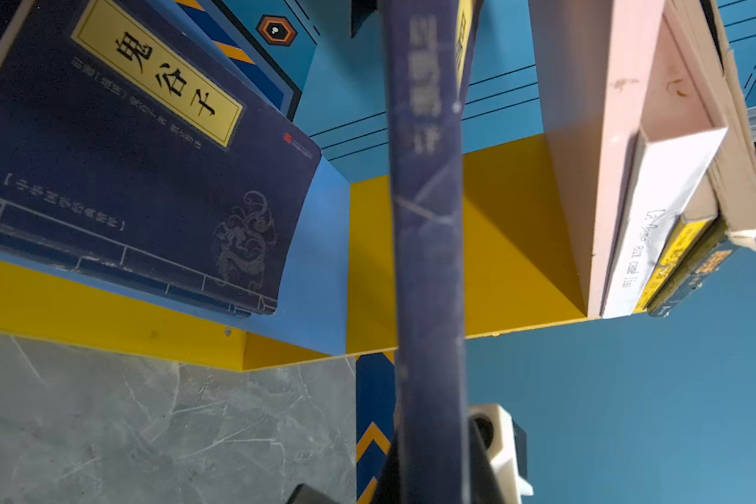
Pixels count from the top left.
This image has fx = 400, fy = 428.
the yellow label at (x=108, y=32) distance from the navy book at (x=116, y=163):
6 centimeters.
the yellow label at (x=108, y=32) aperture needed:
3 centimeters.
